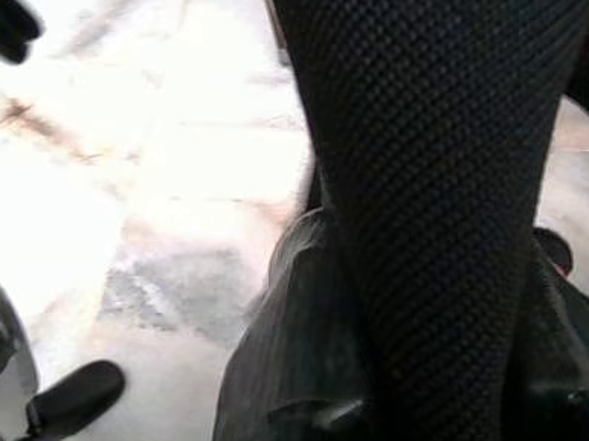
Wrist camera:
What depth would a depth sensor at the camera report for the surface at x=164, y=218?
~96.8 centimeters
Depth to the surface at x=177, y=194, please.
~99.0 centimeters
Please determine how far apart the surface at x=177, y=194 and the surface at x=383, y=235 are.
~95.3 centimeters
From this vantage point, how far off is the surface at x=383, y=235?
~5.6 centimeters
